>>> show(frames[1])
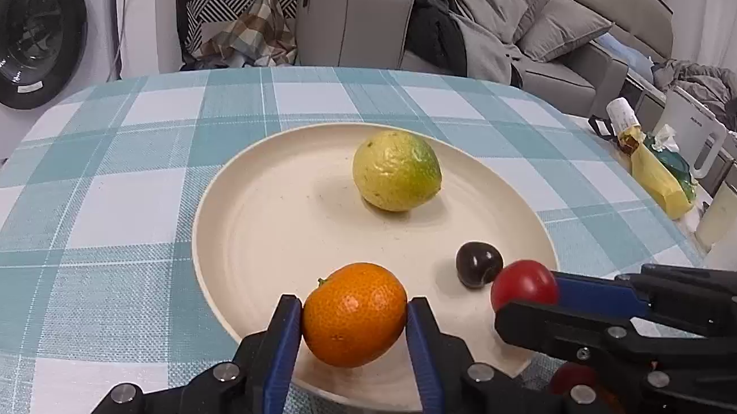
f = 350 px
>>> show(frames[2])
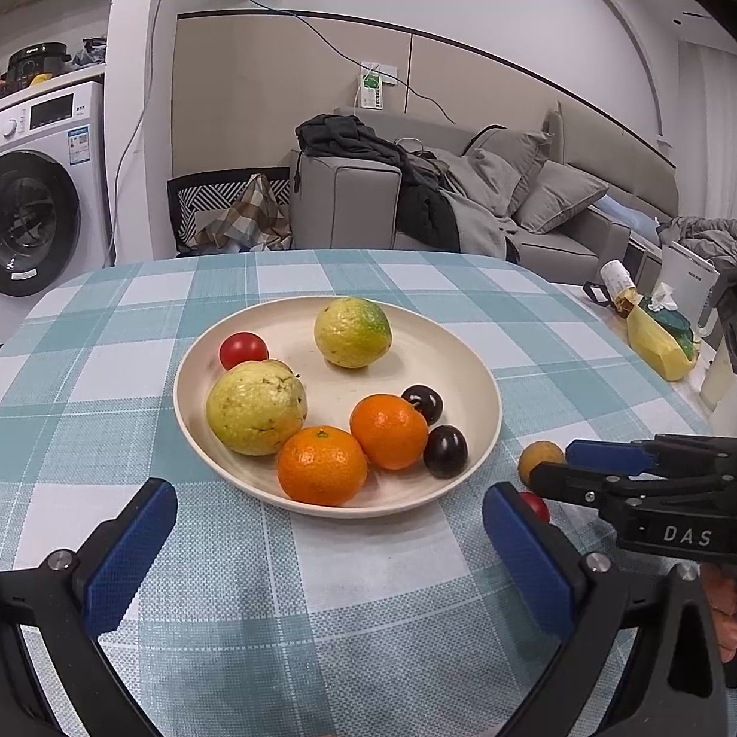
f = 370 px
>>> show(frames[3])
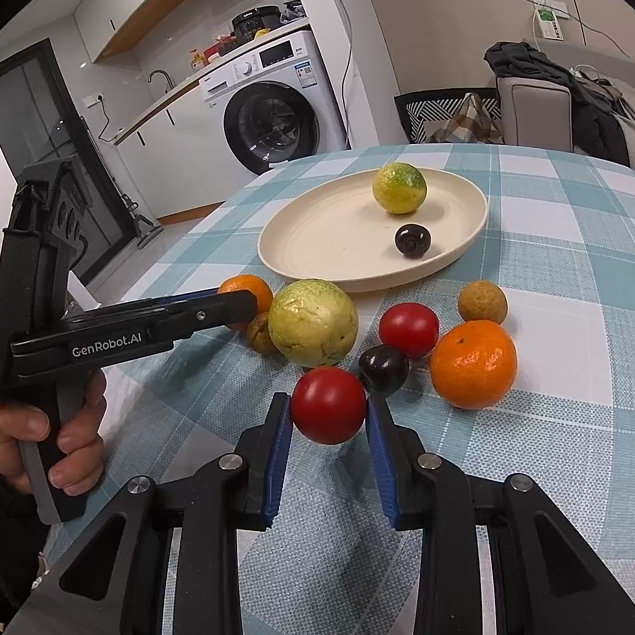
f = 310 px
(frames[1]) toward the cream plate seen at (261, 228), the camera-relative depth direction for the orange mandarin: farther
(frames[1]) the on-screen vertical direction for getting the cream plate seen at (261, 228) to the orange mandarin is down
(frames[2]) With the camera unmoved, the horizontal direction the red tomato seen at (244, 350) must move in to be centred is right.
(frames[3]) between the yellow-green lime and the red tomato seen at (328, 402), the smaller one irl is the red tomato.
